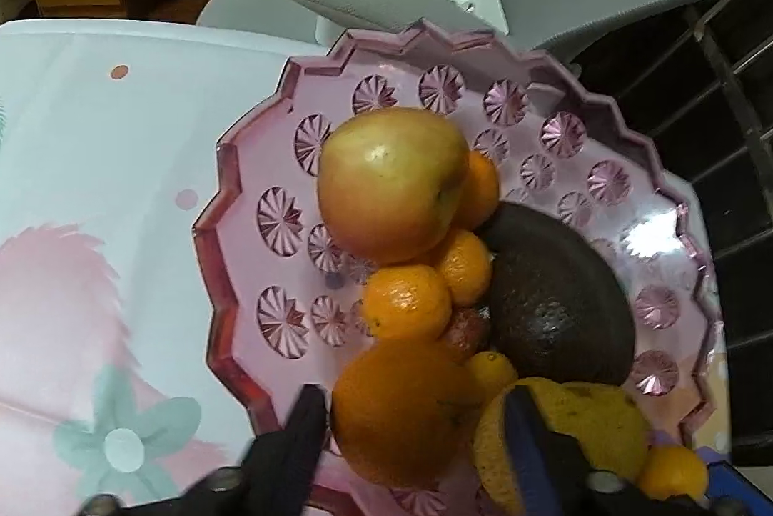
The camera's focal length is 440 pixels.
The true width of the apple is 5.6 centimetres.
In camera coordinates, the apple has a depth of 15.3 centimetres.
